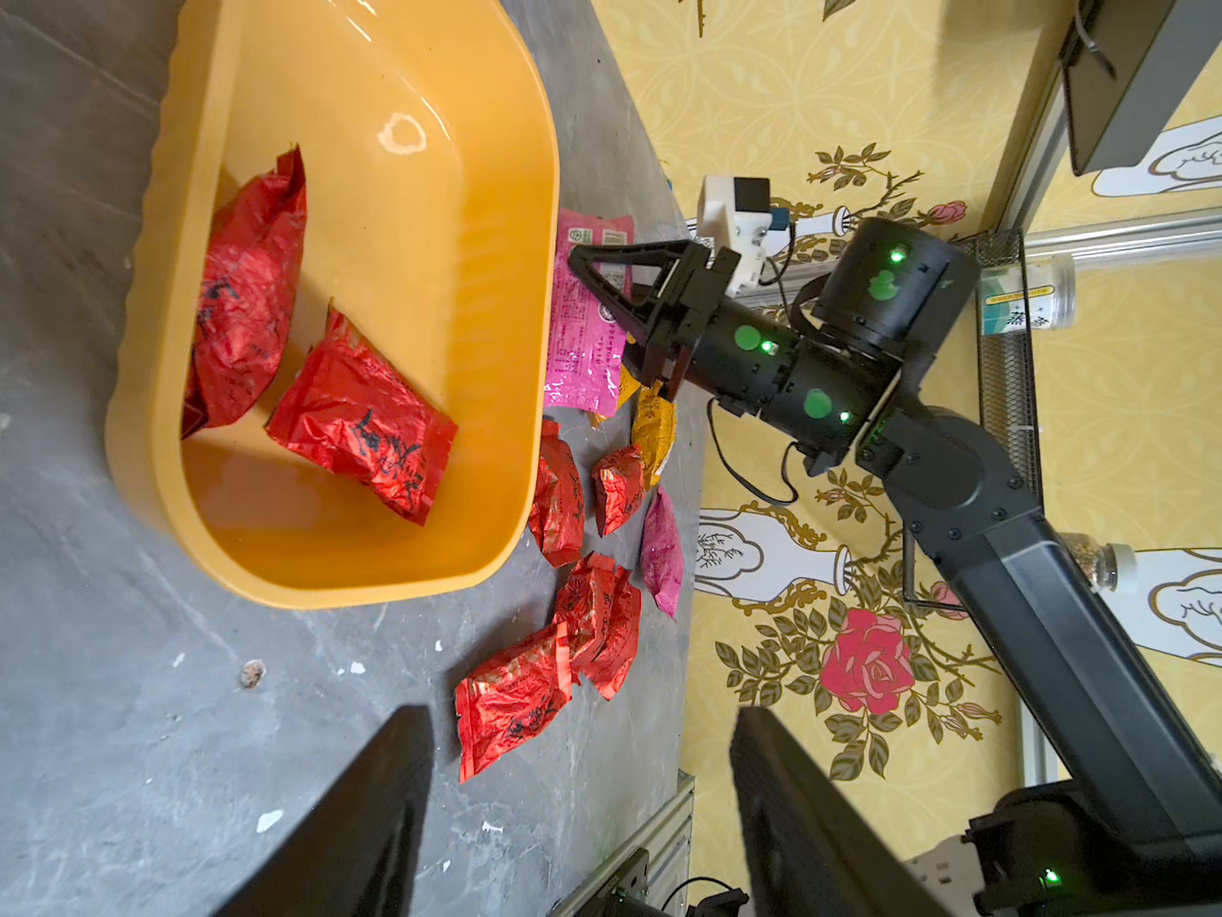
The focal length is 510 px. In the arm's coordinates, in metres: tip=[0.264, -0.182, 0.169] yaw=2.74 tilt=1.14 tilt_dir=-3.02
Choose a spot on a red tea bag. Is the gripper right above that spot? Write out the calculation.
Red tea bag: pixel (349, 418)
Where the gripper would land: (145, 605)
Gap right in the image ~ 0.049 m
Gap up in the image ~ 0.060 m
Image right, in the arm's axes = (cos(yaw), sin(yaw)) = (cos(2.74), sin(2.74)) = (-0.920, 0.391)
Image up, in the arm's axes = (-sin(yaw), cos(yaw)) = (-0.391, -0.920)
Move = gap right * image right + gap up * image up = 0.049 * (-0.920, 0.391) + 0.060 * (-0.391, -0.920) = (-0.069, -0.036) m
Goal = tip + move = (0.264, -0.182) + (-0.069, -0.036) = (0.195, -0.218) m
Length of the move = sqrt((-0.069)**2 + (-0.036)**2) = 0.078 m
Lined up (within 0.02 m)? 0.078 >= 0.02, so no
